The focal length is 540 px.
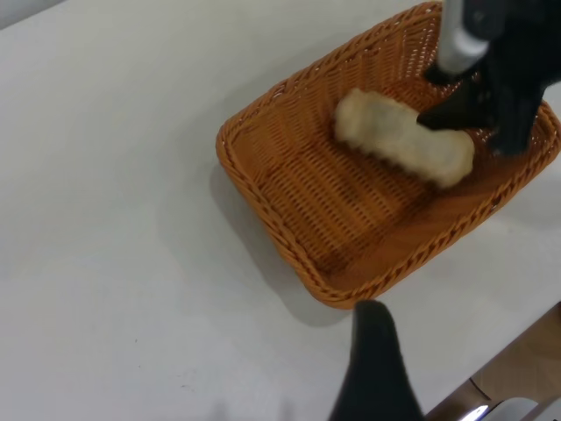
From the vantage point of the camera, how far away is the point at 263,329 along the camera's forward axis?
0.474 m

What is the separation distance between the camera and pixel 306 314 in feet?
1.583

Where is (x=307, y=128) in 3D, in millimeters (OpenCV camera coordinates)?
(20, -86, 524)

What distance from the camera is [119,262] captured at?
0.489 meters

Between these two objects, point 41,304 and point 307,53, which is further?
point 307,53

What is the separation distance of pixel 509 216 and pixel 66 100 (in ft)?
1.514

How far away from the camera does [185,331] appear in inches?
18.44

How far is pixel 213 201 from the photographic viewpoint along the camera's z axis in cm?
51.9

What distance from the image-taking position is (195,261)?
19.46 inches

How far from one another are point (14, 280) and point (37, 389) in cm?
9.9

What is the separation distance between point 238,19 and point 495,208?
0.351 meters

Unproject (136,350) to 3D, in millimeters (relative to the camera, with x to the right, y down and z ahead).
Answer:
(-128, 114, 459)

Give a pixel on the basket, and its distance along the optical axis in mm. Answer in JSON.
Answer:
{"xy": [263, 210], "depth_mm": 430}

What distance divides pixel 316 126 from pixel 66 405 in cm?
33.1

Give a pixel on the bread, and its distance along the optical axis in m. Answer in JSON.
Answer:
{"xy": [402, 139], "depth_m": 0.511}

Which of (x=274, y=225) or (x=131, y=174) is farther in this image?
(x=131, y=174)

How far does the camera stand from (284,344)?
0.471 m

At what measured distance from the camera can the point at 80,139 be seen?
21.05 inches

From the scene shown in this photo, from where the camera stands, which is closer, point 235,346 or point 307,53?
point 235,346
